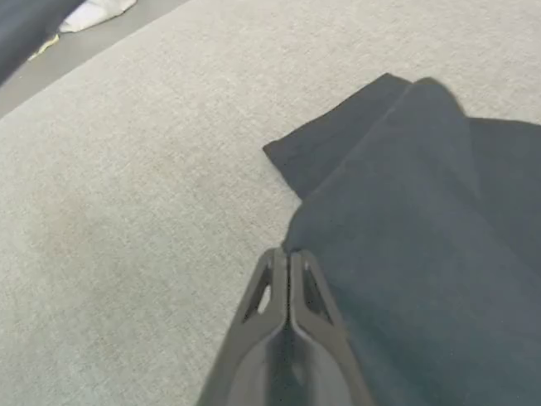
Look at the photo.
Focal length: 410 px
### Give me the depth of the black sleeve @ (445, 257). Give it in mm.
162mm

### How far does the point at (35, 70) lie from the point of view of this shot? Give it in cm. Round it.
125cm

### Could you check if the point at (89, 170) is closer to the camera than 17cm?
no

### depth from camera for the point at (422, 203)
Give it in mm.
172mm

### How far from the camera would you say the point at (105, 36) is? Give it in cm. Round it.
127cm

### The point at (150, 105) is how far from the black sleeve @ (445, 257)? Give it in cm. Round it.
26cm

